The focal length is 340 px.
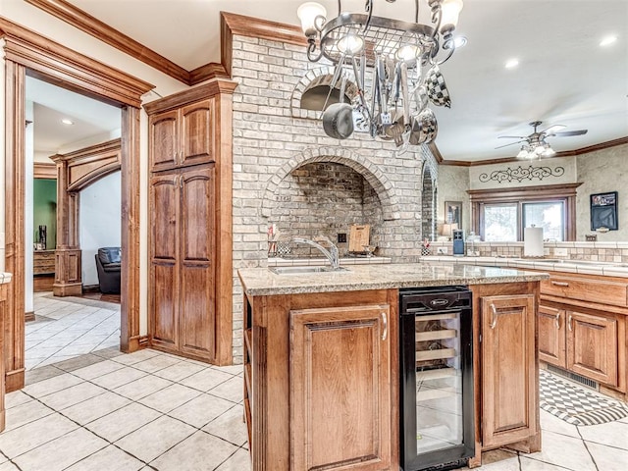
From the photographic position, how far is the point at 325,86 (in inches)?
168

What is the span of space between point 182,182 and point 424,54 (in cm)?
229

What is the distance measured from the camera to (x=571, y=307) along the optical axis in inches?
103

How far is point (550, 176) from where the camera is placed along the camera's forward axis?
25.7 feet

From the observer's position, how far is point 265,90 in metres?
3.12

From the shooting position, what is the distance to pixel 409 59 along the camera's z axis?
2105 millimetres

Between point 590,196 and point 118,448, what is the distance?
9173mm

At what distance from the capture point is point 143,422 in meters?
2.06

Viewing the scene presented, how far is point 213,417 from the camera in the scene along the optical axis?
212 cm

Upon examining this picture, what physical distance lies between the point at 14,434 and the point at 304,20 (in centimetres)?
299

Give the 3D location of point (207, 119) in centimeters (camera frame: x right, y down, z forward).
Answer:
(-95, -104, 300)

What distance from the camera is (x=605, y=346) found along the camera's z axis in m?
2.40

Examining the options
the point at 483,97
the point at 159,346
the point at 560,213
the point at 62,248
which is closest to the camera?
the point at 159,346

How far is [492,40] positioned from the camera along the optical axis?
3.38 meters

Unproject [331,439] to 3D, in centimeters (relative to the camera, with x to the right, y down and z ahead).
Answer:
(7, 88, 145)

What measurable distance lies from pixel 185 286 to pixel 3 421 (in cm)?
145

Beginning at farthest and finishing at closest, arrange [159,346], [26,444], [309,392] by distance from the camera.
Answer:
[159,346] → [26,444] → [309,392]

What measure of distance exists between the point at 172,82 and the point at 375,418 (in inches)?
155

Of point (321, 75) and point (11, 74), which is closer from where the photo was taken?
point (11, 74)

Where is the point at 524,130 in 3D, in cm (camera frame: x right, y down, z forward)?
(393, -197, 625)

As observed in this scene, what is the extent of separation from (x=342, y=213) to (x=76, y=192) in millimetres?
5245

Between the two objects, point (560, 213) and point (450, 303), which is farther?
point (560, 213)

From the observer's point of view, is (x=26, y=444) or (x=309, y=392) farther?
(x=26, y=444)
